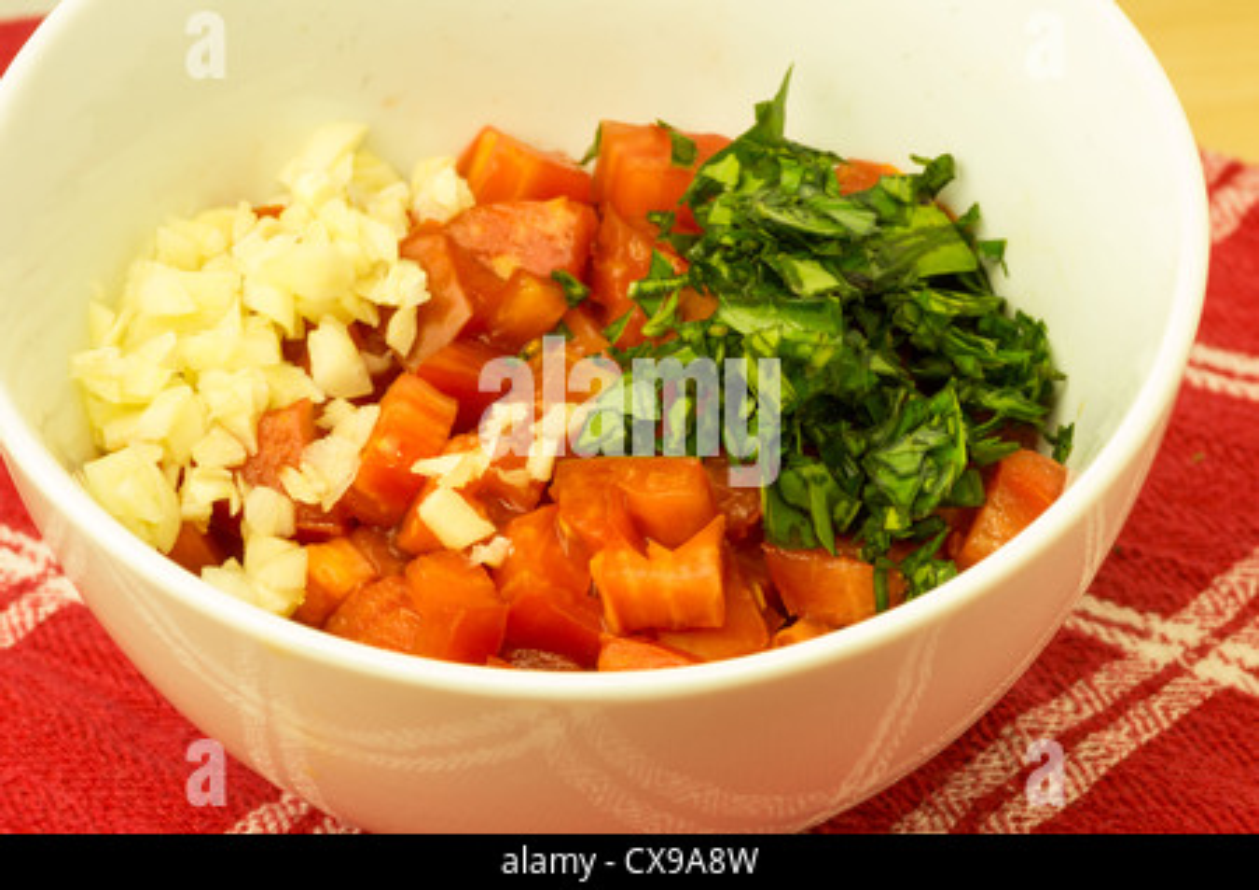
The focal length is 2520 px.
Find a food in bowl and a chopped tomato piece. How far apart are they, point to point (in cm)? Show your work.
Food in bowl: pixel (619, 426), depth ~ 30.8 cm
Chopped tomato piece: pixel (636, 493), depth ~ 30.2 cm
Difference across the image ~ 0.8 cm
Depth difference = 30.8 - 30.2 = 0.6 cm
Total distance = sqrt(difference across the image**2 + depth difference**2) = sqrt(0.8**2 + 0.6**2) = 1.0 cm
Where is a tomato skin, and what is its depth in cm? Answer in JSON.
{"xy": [527, 236], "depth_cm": 34.1}
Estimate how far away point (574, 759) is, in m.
0.266
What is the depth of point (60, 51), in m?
0.319
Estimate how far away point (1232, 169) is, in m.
0.404
